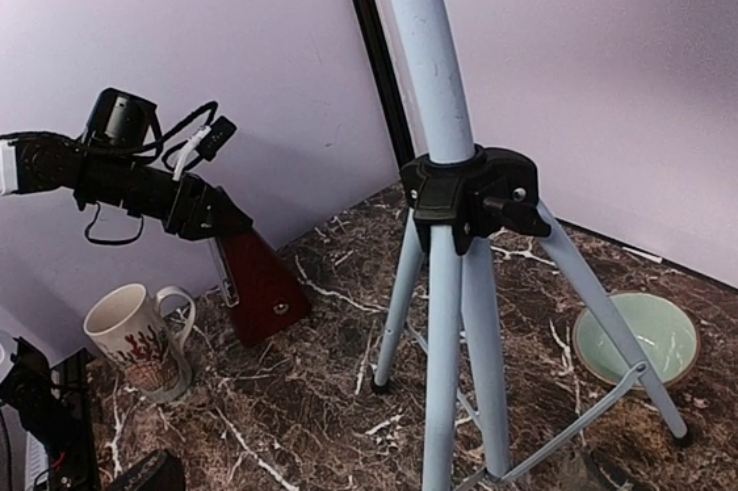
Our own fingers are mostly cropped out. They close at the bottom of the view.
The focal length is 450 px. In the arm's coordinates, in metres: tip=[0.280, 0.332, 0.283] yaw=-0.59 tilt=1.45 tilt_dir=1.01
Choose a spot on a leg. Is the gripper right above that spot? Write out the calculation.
Leg: at (445, 264)
Where the gripper would land: below the image
Gap right in the image ≈ 0.027 m
Gap up in the image ≈ 0.090 m
Image right, in the arm's axes = (cos(yaw), sin(yaw)) = (cos(-0.59), sin(-0.59)) = (0.831, -0.556)
Image up, in the arm's axes = (-sin(yaw), cos(yaw)) = (0.556, 0.831)
Move = gap right · image right + gap up · image up = 0.027 · (0.831, -0.556) + 0.090 · (0.556, 0.831) = (0.072, 0.060) m
New position = tip + move = (0.280, 0.332) + (0.072, 0.060) = (0.352, 0.392) m
Distance to move = √(0.072² + 0.060²) = 0.094 m
Lined up (within 0.02 m)? 0.094 ≥ 0.02, so no
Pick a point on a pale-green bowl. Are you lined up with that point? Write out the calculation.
Pale-green bowl: at (665, 330)
Where the gripper would land: below the image
Gap right in the image ≈ 0.231 m
Gap up in the image ≈ 0.215 m
Image right, in the arm's axes = (cos(yaw), sin(yaw)) = (cos(-0.59), sin(-0.59)) = (0.831, -0.556)
Image up, in the arm's axes = (-sin(yaw), cos(yaw)) = (0.556, 0.831)
Move = gap right · image right + gap up · image up = 0.231 · (0.831, -0.556) + 0.215 · (0.556, 0.831) = (0.312, 0.050) m
New position = tip + move = (0.280, 0.332) + (0.312, 0.050) = (0.592, 0.382) m
Distance to move = √(0.312² + 0.050²) = 0.316 m
Lined up (within 0.02 m)? 0.316 ≥ 0.02, so no
